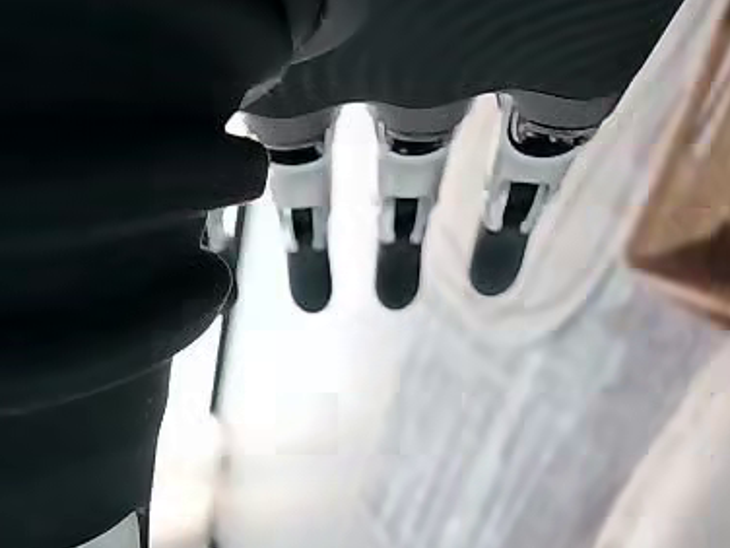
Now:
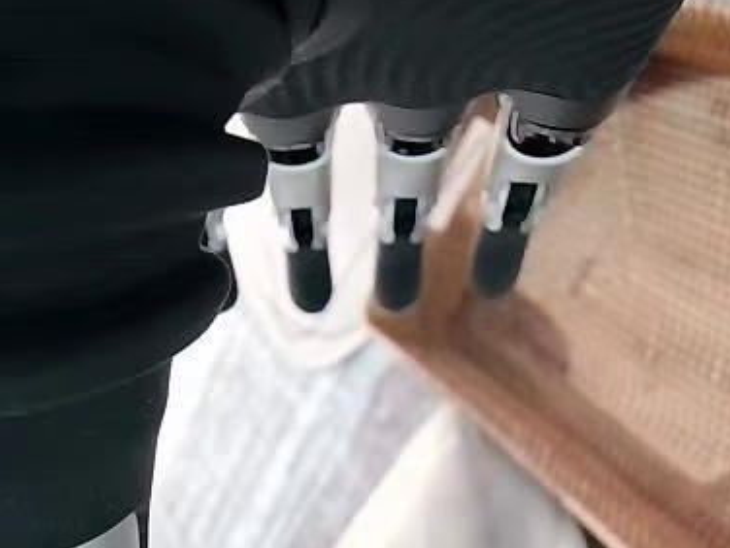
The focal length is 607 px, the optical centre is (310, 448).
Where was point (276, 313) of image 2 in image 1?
[469, 299]
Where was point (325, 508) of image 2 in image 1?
[553, 485]
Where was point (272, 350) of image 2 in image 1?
[471, 336]
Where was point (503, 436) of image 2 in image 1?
out of view
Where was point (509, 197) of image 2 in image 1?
on the gripper
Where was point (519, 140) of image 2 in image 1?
on the gripper
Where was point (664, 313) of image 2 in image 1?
out of view
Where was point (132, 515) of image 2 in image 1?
on the gripper
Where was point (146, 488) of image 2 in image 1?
on the gripper
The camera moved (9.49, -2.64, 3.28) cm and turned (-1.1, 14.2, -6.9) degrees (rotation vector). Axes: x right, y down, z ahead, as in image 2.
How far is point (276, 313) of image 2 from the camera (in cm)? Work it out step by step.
In image 1: (469, 299)
Lens distortion: small
With the camera's turn undone = (469, 299) rotated by (1.1, -14.2, 6.9) degrees = (333, 303)
Parallax in x = 333 - 276 = 57 px
Pixels from centre = 333 - 310 = 23 px
Depth = (focal length · move right - pixels from centre · move ahead) / parallax = (607 · 9.49 - 23 · 3.28) / 57 = (5760.43 - 75.44) / 57 = 5684.99 / 57 = 99.7 cm
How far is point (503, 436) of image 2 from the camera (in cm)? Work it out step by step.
In image 1: out of view, so can't triangulate
Estimated depth ≈ 42.6 cm
